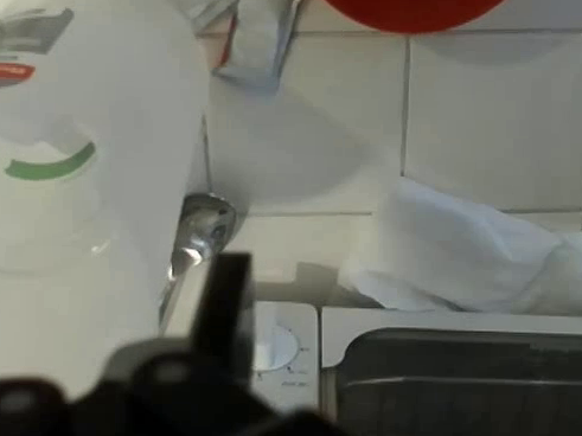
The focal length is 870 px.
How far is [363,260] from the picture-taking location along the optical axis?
52.3cm

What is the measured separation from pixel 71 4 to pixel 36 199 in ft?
0.346

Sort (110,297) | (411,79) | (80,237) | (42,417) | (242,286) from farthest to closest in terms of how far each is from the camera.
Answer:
(411,79) > (80,237) > (110,297) > (242,286) > (42,417)

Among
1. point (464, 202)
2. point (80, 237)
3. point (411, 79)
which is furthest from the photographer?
point (464, 202)

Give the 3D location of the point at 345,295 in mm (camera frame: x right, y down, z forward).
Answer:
(34, 48, 545)

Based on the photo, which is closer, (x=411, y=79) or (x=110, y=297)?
(x=110, y=297)

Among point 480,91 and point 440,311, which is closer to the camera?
point 480,91

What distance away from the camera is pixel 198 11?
44.8 cm

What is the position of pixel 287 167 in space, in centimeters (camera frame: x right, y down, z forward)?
(-0.2, -2.9, 50.0)

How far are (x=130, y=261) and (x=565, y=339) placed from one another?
28.4 cm

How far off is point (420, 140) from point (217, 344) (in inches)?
14.76

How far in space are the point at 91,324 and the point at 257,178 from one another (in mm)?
173

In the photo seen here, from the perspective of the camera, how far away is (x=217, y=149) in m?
0.496

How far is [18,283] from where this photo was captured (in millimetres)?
397

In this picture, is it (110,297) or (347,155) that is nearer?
(110,297)

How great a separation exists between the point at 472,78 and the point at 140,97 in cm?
19.8

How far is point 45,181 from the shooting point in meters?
0.451

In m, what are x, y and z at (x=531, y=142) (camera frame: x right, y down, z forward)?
(0.136, -0.043, 0.486)

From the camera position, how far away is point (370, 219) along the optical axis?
51.6cm

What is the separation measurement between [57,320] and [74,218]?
6.6cm

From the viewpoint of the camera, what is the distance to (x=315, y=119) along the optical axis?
483mm

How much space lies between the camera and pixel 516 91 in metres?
0.470

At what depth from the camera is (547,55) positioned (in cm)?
45.9
